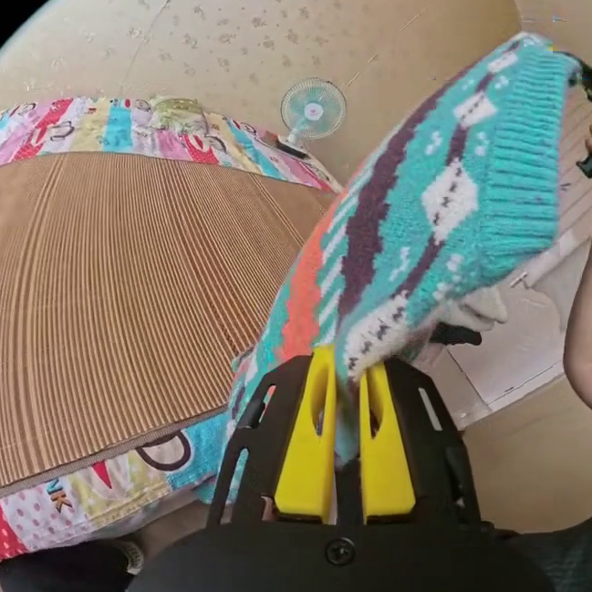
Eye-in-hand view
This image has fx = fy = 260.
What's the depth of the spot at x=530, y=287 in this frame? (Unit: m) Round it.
2.14 m from the camera.
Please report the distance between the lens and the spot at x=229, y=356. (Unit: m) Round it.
I'd say 0.52 m.
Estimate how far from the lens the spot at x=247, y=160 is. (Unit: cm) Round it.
That's 137 cm.
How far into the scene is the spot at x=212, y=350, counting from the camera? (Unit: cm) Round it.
Somewhere near 51 cm.
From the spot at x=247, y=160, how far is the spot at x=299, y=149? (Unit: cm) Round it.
They're about 74 cm apart.
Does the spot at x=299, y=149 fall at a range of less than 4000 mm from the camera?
Yes
